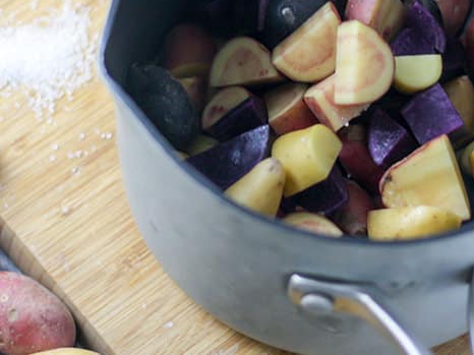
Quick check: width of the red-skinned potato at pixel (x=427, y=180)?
3.2 centimeters
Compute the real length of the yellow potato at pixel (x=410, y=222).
3.6 centimeters
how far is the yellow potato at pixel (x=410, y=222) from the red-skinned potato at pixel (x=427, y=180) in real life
2.7 centimeters
